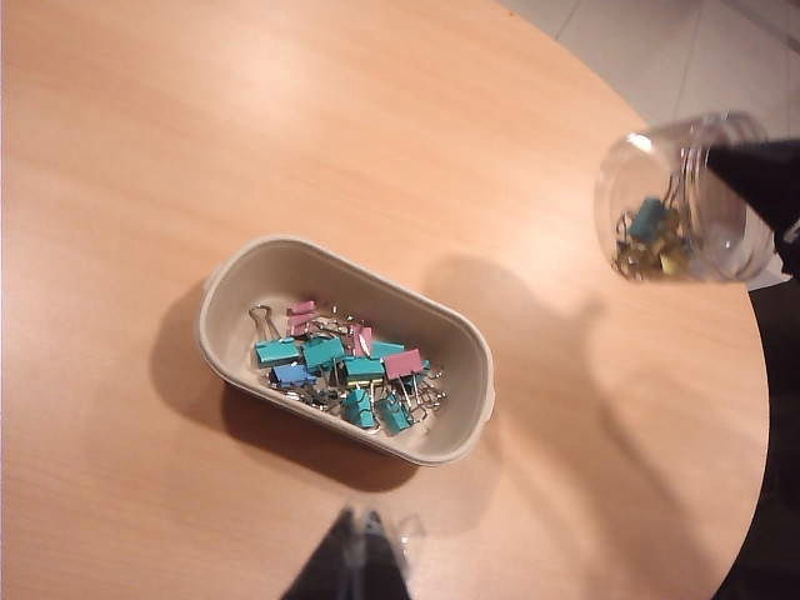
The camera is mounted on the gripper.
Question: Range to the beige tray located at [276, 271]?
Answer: 38.9 centimeters

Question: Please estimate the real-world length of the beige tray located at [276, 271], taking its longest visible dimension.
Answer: 19.0 centimeters

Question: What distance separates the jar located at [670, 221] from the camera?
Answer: 33.6 centimeters

